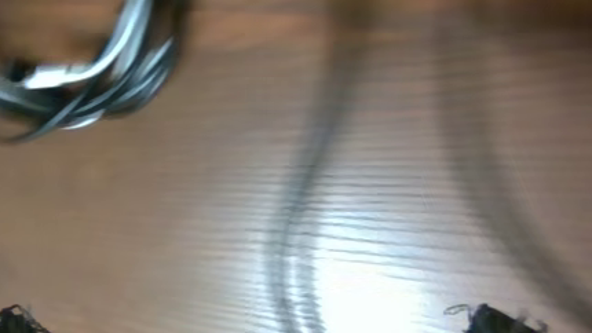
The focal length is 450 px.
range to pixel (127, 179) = 22.2 cm
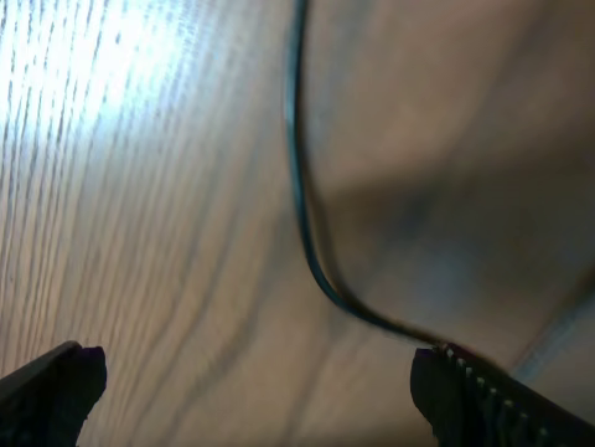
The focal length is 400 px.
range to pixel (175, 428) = 23.7 cm
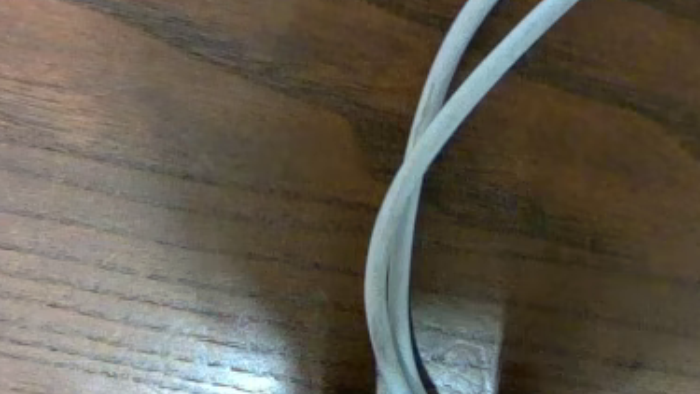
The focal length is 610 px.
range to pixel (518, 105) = 7.8 cm
